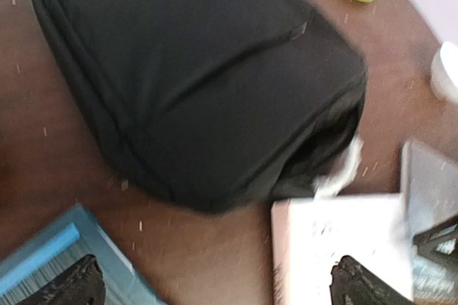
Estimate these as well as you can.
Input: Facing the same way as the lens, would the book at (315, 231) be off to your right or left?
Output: right
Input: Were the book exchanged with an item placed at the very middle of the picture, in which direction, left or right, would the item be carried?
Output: right
